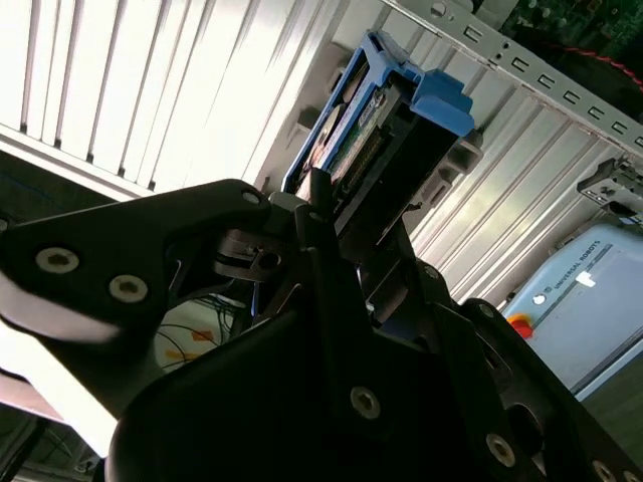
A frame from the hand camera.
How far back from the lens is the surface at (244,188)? 11.2 cm, roughly.
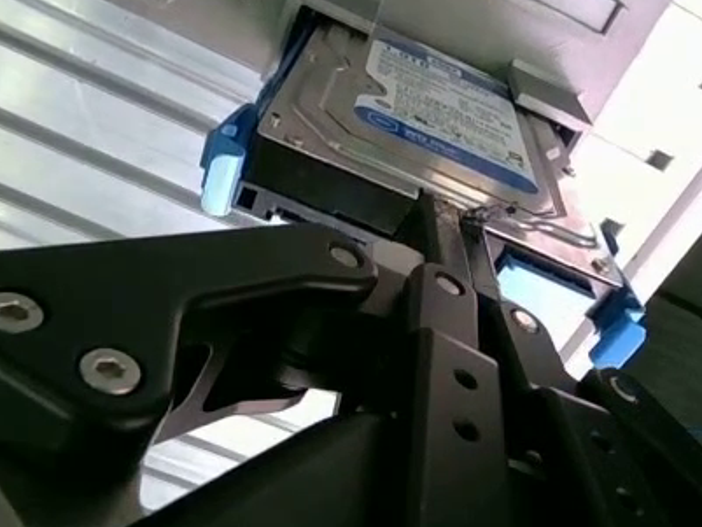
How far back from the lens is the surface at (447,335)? 10.4 cm, roughly.
